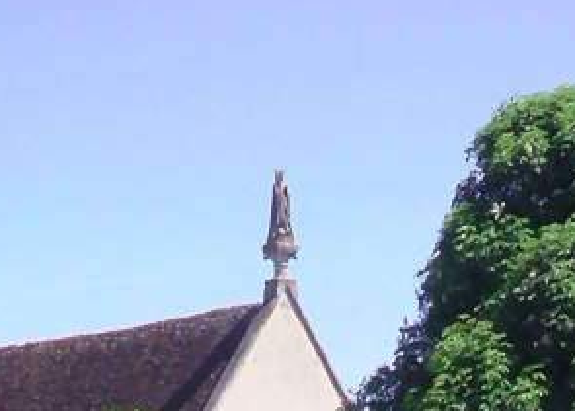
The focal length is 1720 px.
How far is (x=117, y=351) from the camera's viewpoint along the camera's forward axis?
128 feet

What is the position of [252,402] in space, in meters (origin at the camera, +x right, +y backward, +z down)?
(-0.75, -36.73, 4.21)

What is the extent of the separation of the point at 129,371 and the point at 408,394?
902cm

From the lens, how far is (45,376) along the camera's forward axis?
3951cm

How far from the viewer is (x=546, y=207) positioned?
105 feet

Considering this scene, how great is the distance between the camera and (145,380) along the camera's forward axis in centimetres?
3763

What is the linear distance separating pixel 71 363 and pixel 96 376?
122 cm

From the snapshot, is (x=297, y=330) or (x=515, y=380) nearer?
(x=515, y=380)

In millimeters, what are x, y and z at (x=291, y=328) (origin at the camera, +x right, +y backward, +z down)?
(86, -38059, 2717)

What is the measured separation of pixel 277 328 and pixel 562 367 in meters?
9.46

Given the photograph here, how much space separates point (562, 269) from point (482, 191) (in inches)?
134

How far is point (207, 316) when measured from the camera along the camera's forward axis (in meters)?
38.7

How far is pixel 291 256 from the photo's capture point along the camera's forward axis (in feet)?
127

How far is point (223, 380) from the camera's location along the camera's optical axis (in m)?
36.1

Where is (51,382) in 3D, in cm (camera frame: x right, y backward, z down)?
(-540, -3917, 407)

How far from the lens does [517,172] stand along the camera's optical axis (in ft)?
105

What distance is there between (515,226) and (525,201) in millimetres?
864

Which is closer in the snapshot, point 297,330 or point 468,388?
point 468,388

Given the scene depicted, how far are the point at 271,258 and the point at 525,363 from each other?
32.5 ft

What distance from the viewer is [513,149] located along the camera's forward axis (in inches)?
1267
